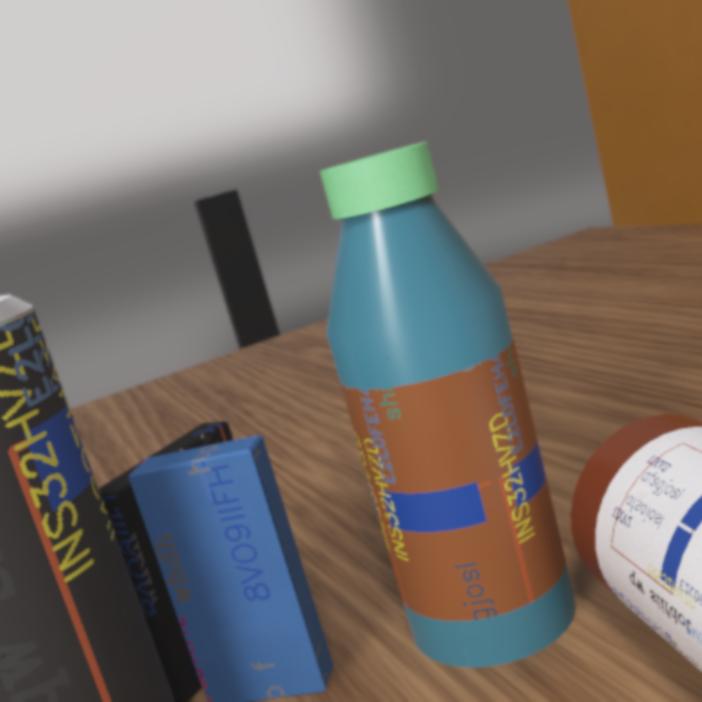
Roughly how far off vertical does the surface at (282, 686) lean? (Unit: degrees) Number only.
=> 0
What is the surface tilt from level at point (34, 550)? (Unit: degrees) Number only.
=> 90
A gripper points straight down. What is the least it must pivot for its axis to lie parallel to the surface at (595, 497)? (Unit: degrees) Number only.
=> 33
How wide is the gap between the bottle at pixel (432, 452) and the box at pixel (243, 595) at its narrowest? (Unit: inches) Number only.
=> 1.0
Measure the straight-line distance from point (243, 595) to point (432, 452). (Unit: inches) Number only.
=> 2.8
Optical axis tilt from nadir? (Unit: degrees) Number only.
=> 77
